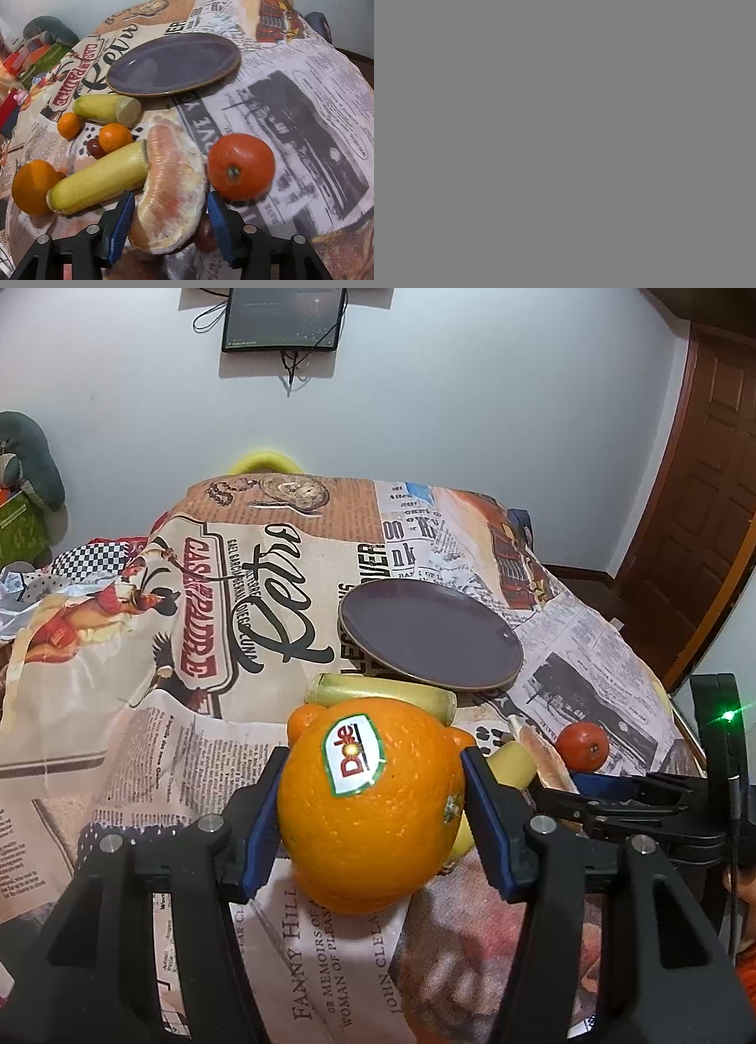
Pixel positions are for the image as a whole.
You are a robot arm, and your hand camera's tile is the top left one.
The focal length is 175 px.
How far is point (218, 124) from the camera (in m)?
0.160
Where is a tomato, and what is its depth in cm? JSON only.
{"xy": [240, 165], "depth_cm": 9.9}
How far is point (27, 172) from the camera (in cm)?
13.6
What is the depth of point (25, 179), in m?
0.131
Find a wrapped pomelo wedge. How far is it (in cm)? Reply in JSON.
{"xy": [172, 193], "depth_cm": 11.1}
